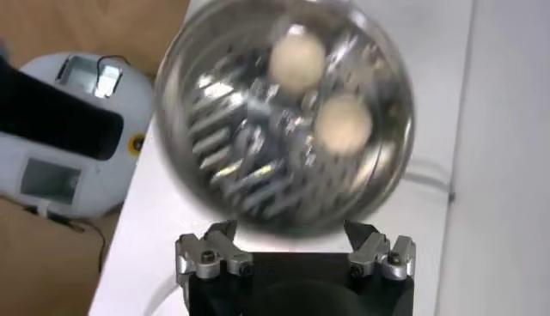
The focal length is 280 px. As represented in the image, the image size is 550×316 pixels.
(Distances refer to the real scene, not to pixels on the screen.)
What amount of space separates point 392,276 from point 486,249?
1.458 ft

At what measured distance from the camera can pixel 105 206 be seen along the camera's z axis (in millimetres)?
960

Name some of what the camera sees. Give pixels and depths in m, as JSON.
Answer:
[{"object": "steamer", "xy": [223, 163], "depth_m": 0.360}]

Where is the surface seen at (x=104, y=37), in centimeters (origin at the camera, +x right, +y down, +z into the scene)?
(-78.7, -55.2, 126.3)

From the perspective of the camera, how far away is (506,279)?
0.42 m

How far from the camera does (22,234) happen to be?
1.10m

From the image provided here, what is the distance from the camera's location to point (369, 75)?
0.39 metres

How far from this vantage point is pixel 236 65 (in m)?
0.38

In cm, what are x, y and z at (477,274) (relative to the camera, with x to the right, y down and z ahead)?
(33.8, 19.5, 47.3)

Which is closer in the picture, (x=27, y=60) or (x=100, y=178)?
(x=100, y=178)

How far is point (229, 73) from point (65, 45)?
128.6 cm

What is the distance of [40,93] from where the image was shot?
726 millimetres

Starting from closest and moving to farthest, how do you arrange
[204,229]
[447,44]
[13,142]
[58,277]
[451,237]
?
[204,229] < [451,237] < [447,44] < [13,142] < [58,277]

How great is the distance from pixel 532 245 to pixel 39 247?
1508 mm

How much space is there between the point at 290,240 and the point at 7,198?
1096 millimetres

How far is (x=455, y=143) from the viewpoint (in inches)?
22.95

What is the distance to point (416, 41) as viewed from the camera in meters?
0.60

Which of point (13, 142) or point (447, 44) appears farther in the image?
point (13, 142)
